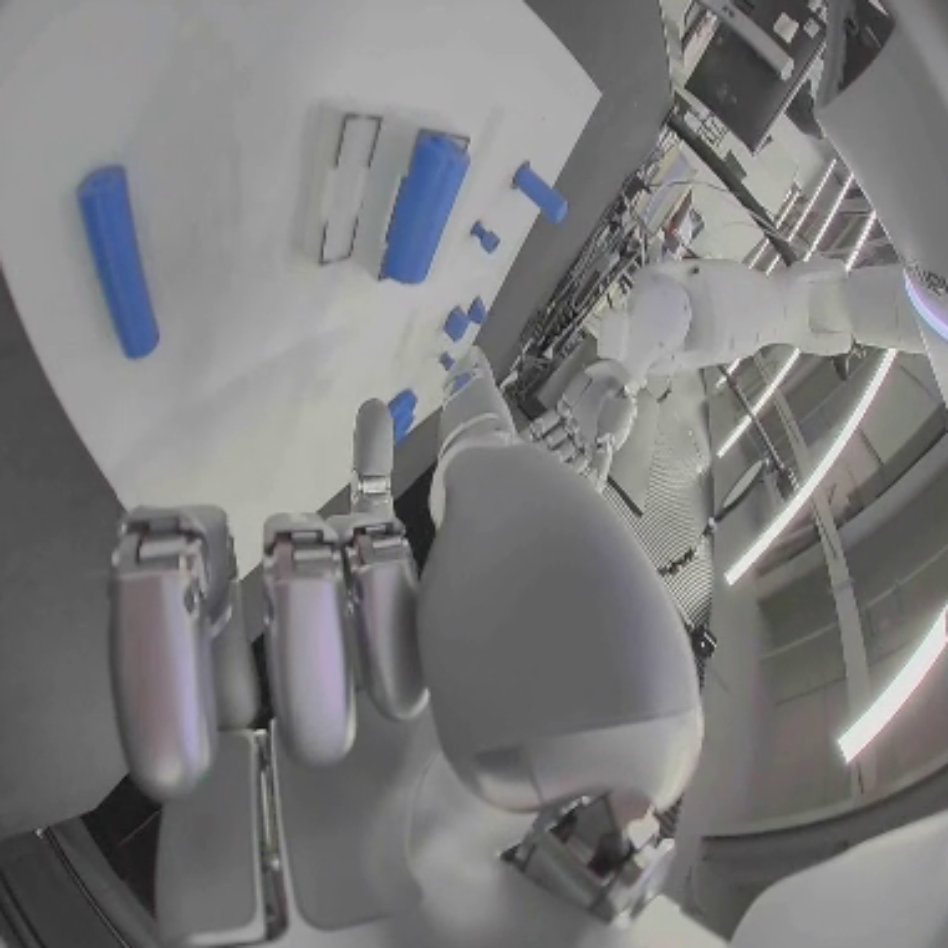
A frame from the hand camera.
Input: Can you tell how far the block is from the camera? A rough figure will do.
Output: 13 cm
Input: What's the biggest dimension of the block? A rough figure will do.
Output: 6 cm
